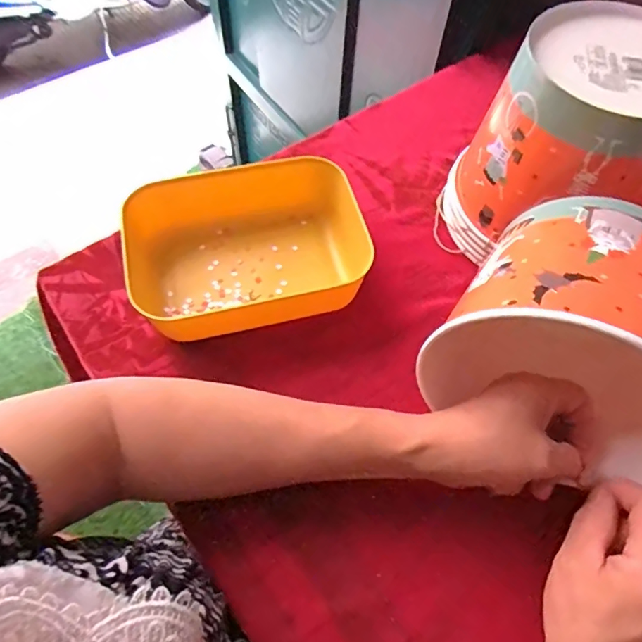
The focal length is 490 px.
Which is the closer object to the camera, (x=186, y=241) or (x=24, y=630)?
(x=24, y=630)

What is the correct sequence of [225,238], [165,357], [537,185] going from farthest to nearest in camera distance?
1. [225,238]
2. [165,357]
3. [537,185]

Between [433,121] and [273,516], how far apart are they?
0.44 m

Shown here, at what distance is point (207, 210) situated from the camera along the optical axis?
0.44 m

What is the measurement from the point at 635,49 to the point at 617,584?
35.8cm

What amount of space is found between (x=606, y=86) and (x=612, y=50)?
0.04 m

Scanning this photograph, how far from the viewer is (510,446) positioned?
29.3 centimetres

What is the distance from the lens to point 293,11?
0.89 metres

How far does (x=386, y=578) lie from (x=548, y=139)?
0.32 metres

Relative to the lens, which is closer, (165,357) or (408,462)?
(408,462)

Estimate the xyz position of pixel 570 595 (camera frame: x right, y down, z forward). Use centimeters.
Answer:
(14.1, 15.5, 27.7)

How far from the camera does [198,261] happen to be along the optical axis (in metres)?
0.45

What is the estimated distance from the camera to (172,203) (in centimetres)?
41.9

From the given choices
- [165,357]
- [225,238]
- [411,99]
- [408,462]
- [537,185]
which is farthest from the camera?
[411,99]

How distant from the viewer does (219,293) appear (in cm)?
42.9

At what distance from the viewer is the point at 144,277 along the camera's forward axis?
0.44m

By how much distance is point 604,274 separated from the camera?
0.27 meters

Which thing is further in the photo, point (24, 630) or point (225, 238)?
point (225, 238)

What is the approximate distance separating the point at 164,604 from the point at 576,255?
28.9 centimetres

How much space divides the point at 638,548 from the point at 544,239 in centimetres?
18.4

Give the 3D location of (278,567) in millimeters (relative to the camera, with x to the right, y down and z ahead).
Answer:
(-29, 166, 325)

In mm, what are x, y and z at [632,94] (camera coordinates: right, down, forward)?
(211, -153, 334)

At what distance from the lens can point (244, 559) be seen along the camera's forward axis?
0.32m
